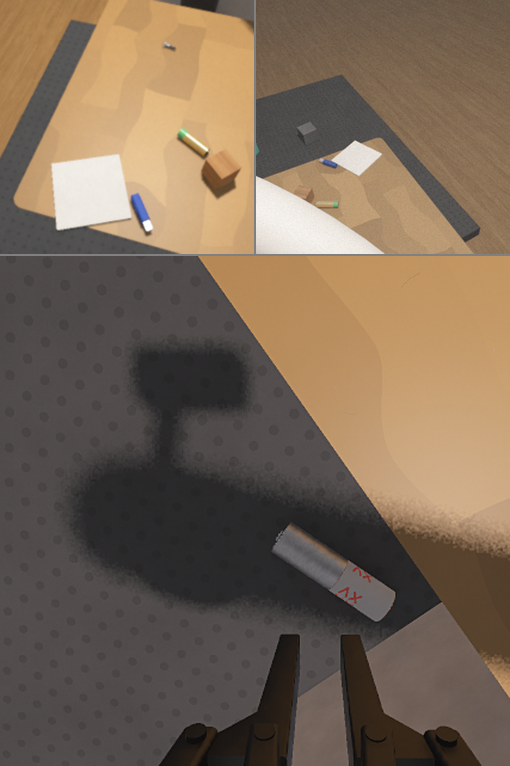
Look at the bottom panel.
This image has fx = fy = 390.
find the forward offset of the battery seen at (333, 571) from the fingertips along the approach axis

6cm

